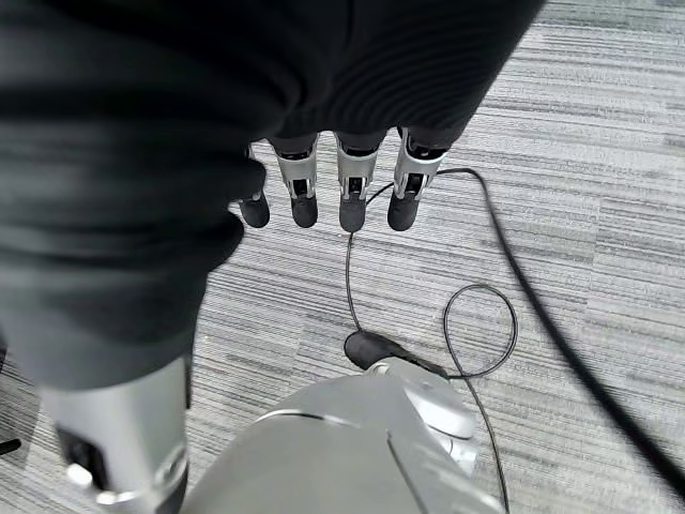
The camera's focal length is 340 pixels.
What distance is the spot at pixel 455,497 from the camera at?
Answer: 14.1 cm
Find the real distance, not the image one, between the spot at pixel 216,262 and the spot at pixel 401,38.
Answer: 5.5 cm
Estimate how far from the lens the spot at pixel 219,419 is.
Answer: 64.2 cm
I wonder if the spot at pixel 459,43 is further away from the camera than the spot at pixel 334,275. (Y/N)
Answer: N
